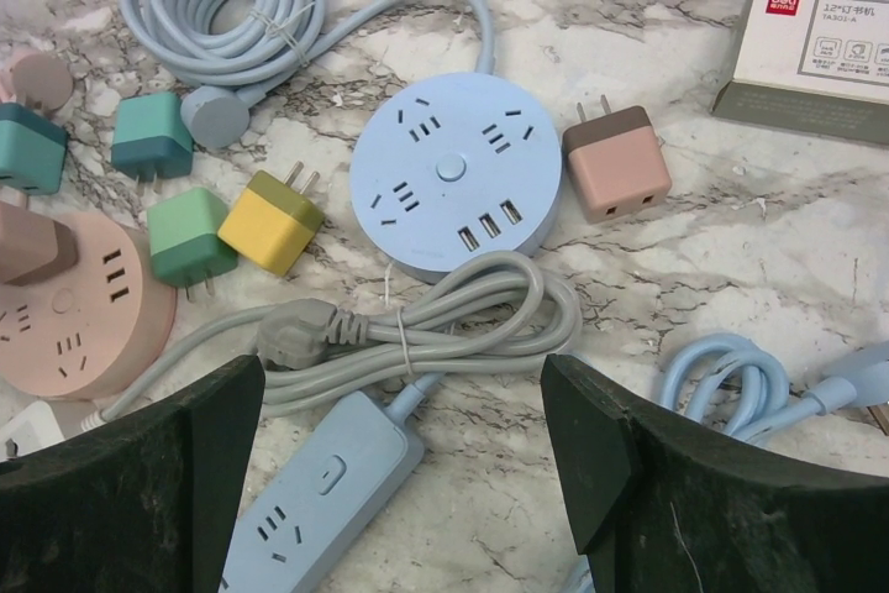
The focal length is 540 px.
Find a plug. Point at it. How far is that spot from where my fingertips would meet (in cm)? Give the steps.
Where the fingertips would meet: at (402, 366), depth ≈ 14.9 cm
Plug: at (610, 145), depth ≈ 25.5 cm
Ahead = object depth - fingertip depth = 25.5 - 14.9 = 10.6 cm
Right of the fingertips ≈ 9.4 cm
Down from the fingertips ≈ -9.3 cm
Distance = √(ahead² + right² + down²) = √(10.6² + 9.4² + (-9.3)²) = 16.9 cm
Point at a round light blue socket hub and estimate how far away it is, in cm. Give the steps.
Position in the image: (457, 153)
Opposite edges: (352, 202), (558, 144)
Size in the image = √((558 - 352)² + (202 - 144)²) = 214 px
True size ≈ 10.6 cm
Depth = focal length × true size / size in the image = 540 × 10.6 / 214 = 26.7 cm
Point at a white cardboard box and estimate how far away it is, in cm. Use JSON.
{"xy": [836, 68], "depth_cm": 23.3}
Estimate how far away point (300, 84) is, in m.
0.33
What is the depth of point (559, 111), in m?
0.29
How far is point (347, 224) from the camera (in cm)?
30.6
